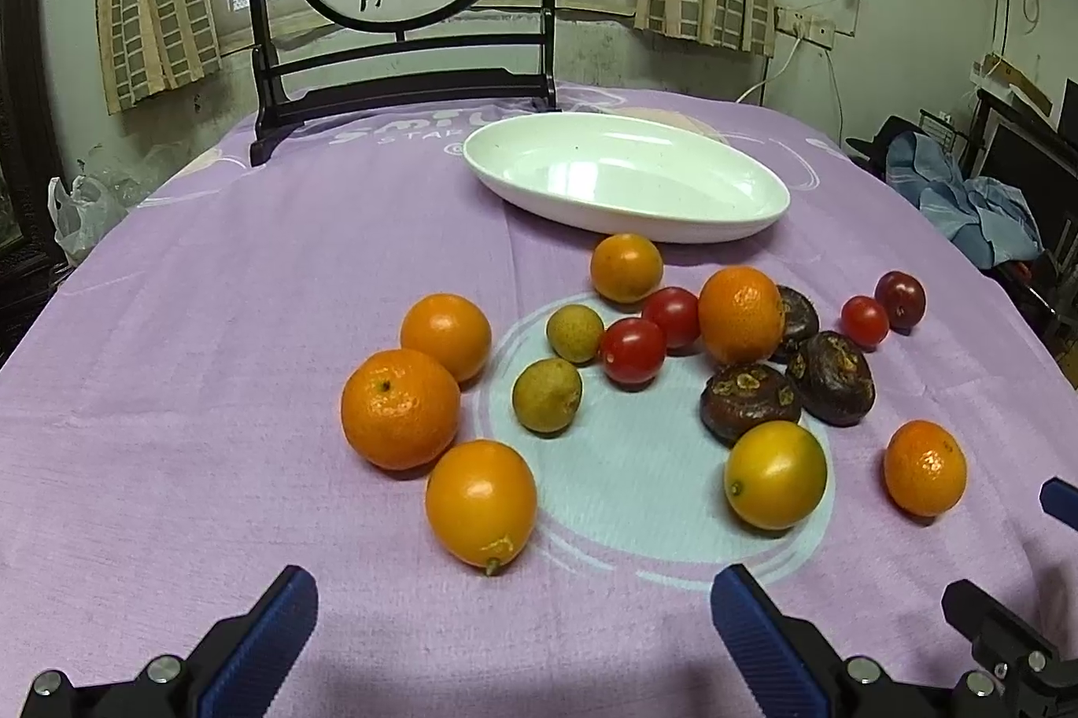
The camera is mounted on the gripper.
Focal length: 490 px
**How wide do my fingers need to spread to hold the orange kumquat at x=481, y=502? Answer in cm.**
3.5 cm

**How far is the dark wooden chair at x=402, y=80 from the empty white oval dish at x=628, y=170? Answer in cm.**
31.4 cm

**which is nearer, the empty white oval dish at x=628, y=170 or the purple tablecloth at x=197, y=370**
the purple tablecloth

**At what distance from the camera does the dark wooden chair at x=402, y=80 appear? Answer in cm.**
45.7 cm

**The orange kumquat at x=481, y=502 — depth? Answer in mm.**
136 mm

